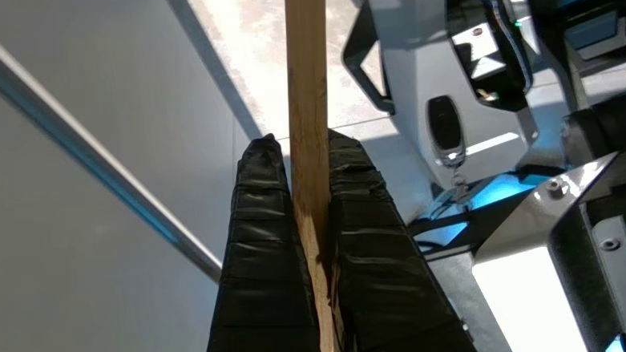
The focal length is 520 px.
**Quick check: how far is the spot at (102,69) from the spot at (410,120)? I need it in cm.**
around 44.5cm

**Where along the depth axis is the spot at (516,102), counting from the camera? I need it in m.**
around 0.778m

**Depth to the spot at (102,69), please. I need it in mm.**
around 520mm

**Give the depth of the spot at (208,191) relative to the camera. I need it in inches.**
around 30.2in

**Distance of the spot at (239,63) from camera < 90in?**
yes

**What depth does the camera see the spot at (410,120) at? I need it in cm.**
around 78.1cm

